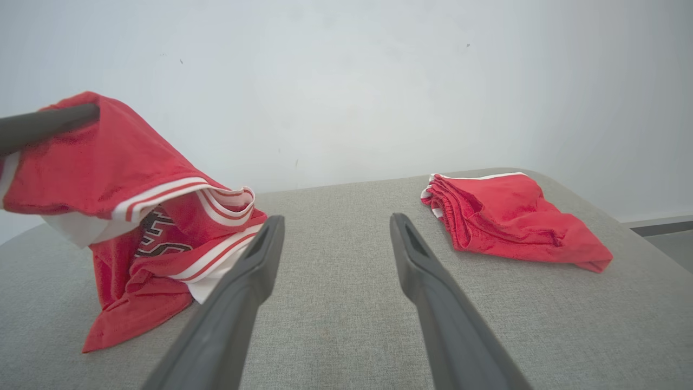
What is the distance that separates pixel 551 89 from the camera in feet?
1.763

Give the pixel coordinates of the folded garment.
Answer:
[514,216]

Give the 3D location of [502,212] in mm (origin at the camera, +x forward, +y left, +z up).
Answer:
(290, -170, 3)

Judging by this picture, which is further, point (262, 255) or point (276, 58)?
point (276, 58)

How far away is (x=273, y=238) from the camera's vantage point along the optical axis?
0.317ft

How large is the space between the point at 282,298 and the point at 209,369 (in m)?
0.219

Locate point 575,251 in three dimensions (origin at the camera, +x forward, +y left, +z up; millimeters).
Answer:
(246, -217, -35)

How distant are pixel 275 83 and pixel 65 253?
466mm

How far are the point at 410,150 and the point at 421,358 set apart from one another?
491mm

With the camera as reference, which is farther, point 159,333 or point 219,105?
point 219,105

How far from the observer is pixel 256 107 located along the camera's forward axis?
571 millimetres

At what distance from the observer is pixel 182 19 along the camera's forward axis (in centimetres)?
48.9

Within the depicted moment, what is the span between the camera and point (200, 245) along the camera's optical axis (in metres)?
0.262

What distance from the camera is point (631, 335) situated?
0.663 feet

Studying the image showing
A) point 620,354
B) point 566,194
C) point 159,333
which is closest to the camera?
point 620,354

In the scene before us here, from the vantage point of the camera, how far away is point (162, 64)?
1.735 feet

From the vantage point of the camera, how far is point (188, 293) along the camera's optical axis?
266 mm

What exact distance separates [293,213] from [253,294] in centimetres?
33.0
